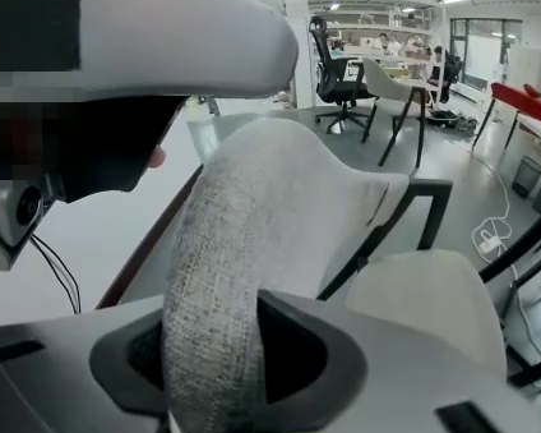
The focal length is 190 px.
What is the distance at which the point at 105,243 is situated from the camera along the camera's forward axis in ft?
2.431

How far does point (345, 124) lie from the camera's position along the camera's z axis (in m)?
2.146

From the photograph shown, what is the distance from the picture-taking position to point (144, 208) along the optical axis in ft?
3.245

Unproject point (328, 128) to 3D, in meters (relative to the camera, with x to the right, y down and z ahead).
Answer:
(0.679, -0.964, 2.045)

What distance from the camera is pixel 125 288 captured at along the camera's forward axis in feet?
2.846

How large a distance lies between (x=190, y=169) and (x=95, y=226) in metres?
0.880

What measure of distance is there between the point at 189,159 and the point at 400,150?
6.285ft

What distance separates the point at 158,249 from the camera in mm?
1072

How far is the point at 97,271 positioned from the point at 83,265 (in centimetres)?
8.8

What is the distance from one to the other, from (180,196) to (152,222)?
0.335 metres

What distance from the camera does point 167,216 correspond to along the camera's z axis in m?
1.197

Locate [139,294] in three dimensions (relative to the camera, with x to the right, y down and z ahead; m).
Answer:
(-0.685, 0.447, 0.866)

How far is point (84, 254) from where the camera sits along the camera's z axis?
0.632 m

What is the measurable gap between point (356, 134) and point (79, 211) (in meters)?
2.396

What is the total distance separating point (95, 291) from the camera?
2.240ft

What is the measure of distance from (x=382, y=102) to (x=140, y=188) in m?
1.832

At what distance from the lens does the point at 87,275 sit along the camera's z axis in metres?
0.645

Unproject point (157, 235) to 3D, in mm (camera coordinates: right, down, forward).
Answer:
(-724, 140, 1112)
